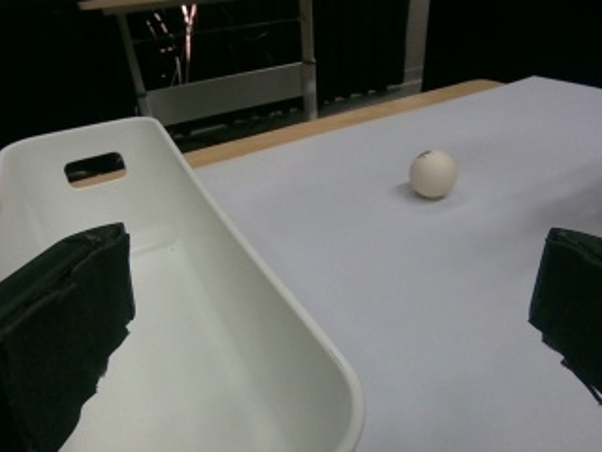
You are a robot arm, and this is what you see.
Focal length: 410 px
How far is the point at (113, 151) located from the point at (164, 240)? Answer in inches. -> They're about 3.0 inches apart.
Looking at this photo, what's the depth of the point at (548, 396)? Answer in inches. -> It's roughly 7.8 inches from the lens.
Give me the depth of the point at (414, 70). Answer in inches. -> Around 107.3 inches.
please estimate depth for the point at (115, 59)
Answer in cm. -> Somewhere near 169.6 centimetres.
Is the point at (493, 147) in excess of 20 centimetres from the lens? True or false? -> True
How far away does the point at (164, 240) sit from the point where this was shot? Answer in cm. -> I'd say 31.8 centimetres.
